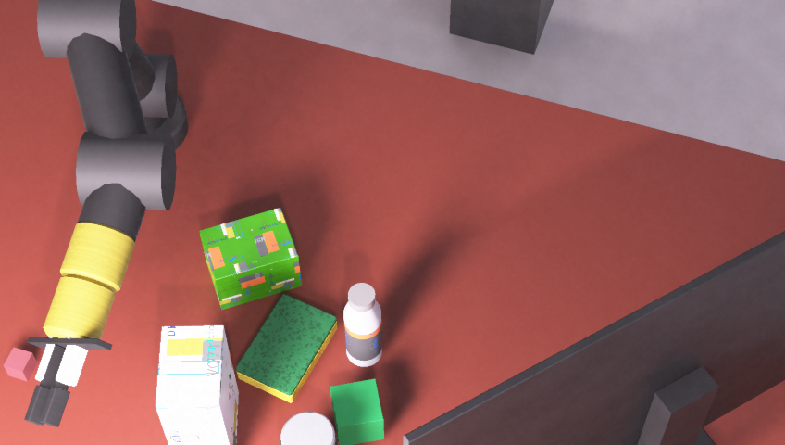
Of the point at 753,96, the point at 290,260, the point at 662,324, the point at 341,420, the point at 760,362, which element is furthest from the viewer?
the point at 753,96

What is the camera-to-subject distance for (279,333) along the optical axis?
158.3 cm

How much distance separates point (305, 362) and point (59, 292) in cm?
32.5

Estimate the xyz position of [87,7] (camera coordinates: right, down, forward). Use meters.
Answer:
(-0.321, -0.226, 1.420)

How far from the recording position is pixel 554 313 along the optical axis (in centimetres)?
162.3

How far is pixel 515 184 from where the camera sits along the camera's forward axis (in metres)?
1.730

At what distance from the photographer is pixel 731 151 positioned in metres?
1.756

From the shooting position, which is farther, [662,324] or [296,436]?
[296,436]

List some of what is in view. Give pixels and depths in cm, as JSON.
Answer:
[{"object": "block", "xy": [20, 364], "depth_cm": 156.1}, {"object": "bottle", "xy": [363, 325], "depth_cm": 150.7}]

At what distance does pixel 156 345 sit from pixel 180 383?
21.6 cm

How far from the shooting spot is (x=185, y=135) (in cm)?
176.9

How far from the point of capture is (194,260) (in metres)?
1.669

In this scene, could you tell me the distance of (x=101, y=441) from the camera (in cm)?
153.5

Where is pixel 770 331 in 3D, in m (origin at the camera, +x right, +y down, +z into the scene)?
(0.366, 0.105, 1.304)

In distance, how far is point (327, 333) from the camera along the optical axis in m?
1.582

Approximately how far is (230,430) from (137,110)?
363mm

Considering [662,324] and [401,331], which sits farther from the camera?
[401,331]

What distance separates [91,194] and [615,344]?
58.0 centimetres
